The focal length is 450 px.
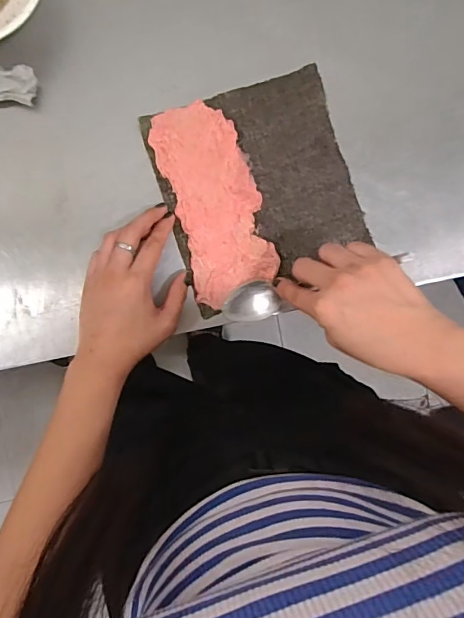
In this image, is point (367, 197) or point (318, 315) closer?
point (318, 315)

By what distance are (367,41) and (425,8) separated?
0.07 meters

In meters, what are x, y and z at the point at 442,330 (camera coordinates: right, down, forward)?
(0.143, 0.014, 0.318)

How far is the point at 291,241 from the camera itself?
0.43m

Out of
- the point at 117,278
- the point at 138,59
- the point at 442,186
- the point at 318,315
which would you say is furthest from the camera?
the point at 442,186

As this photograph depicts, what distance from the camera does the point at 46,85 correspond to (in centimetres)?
39.0

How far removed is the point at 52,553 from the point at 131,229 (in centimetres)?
24.7

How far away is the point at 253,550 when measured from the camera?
9.26 inches

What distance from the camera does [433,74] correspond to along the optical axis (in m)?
0.45

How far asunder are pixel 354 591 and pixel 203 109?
38.6 cm

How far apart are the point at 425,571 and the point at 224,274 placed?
301 millimetres

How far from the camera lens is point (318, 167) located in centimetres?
43.4

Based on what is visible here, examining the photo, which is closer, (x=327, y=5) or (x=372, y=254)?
(x=372, y=254)

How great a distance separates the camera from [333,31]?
16.95 inches

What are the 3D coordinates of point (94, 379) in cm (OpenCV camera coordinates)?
(-11.3, 5.7, 35.8)

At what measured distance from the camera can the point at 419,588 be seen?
15.3 cm

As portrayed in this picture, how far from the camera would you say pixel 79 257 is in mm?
409

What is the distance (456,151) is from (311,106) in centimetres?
15.8

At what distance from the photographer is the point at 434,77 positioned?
1.480ft

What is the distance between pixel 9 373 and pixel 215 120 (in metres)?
1.03

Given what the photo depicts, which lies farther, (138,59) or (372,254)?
(138,59)

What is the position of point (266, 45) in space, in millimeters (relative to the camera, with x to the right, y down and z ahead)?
(33, -258, 427)

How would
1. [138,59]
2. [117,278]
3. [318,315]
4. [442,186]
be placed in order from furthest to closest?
[442,186] → [138,59] → [117,278] → [318,315]
